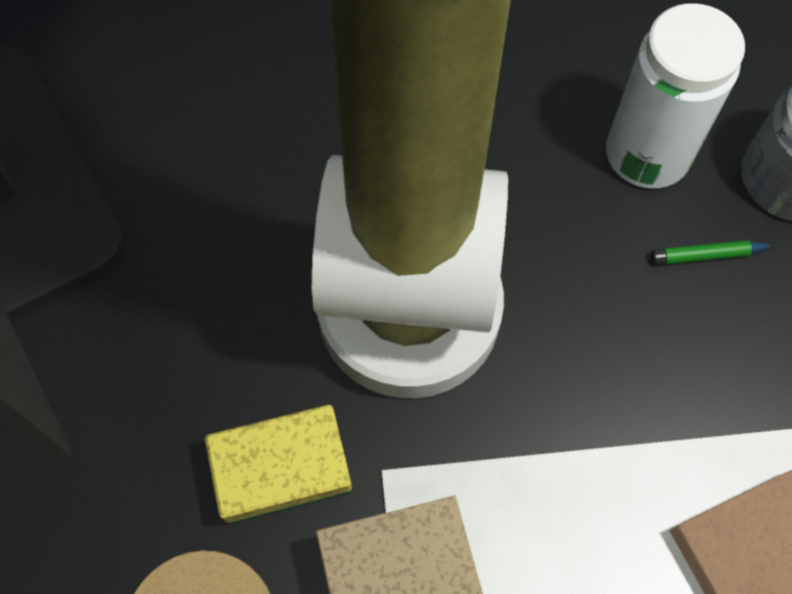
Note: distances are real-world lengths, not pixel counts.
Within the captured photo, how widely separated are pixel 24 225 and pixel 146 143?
0.362ft

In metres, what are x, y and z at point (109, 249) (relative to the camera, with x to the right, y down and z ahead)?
(-0.207, -0.034, 0.724)

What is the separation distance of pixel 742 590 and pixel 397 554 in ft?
0.70

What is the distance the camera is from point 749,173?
0.74 metres

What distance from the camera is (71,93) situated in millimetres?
788

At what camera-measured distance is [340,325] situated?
2.211ft

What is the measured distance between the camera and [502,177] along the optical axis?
0.58 meters

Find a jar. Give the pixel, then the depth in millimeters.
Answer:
(674, 94), 643 millimeters

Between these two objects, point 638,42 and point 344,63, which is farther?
point 638,42

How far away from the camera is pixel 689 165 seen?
2.422 feet

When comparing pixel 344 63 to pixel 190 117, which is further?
pixel 190 117

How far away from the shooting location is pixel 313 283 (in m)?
0.57

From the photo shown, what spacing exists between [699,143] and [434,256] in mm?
261

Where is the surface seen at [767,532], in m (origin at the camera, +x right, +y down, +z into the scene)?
(0.234, 0.148, 0.630)

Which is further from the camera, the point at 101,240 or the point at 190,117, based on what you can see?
the point at 190,117

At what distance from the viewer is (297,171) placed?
29.93 inches

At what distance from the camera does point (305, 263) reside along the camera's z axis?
730 mm

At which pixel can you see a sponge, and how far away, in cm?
(277, 464), 64.5 cm

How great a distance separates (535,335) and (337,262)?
19.9 centimetres
